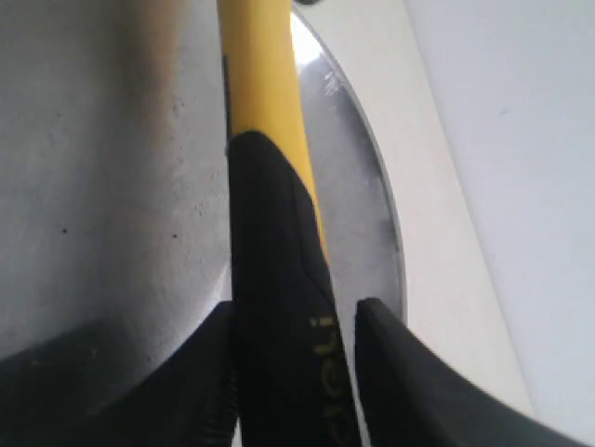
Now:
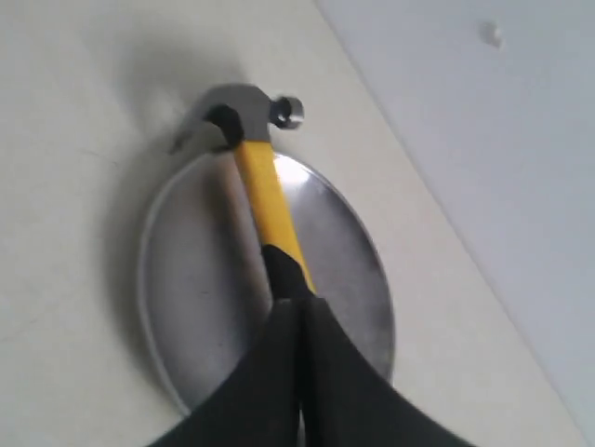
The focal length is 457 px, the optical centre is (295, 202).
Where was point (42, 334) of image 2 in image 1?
out of view
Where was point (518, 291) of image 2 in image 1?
[525, 298]
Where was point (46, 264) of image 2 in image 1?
out of view
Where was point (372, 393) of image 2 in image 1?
on the gripper
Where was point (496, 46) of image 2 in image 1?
out of view
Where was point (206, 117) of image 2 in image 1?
out of view
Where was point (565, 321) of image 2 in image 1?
[575, 343]
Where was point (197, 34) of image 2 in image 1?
out of view
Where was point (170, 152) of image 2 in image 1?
out of view
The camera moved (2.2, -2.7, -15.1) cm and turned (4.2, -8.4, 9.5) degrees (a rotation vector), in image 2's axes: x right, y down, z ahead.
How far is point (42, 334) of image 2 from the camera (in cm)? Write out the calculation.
Match in image 1: out of view, so can't triangulate
Depth by eye ≈ 21.8 cm
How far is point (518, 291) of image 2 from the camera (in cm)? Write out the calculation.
Match in image 1: (525, 298)
Lens distortion: small
With the camera's turn undone = (525, 298) rotated by (-4.2, 8.4, -9.5) degrees = (639, 294)
Disparity in x = 639 - 518 = 121 px
Pixels from centre = 639 - 295 = 344 px
Depth = (focal length * move right - pixels from centre * move ahead) / disparity = (457 * 2.2 - 344 * (-15.1)) / 121 = (1005.4 - (-5194.4)) / 121 = 6199.8 / 121 = 51.2 cm
